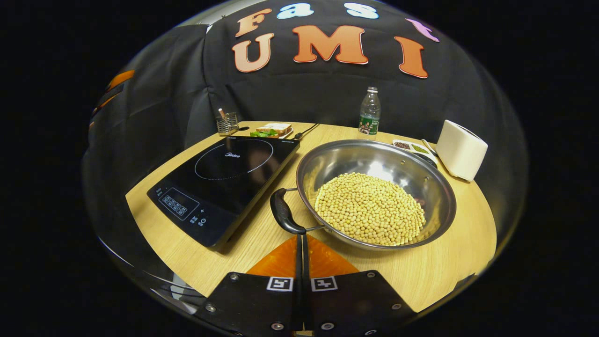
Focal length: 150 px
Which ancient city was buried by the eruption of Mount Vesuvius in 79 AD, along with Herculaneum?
Pompeii
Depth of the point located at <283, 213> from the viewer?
I'd estimate 16.3 cm.
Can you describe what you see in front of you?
I see a light wooden table with a black induction cooktop, a metal pan full of pale beans, a bottle and a few other items, in front of a dark cloth with colourful letters on it.
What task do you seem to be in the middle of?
I seem to be handling a pan of beans beside a cooktop, perhaps for a cooking task.
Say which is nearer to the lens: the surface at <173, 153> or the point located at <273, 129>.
The point located at <273, 129> is nearer.
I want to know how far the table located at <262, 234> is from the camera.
It's about 21.5 cm away.
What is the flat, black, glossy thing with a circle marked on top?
It's an induction cooktop.
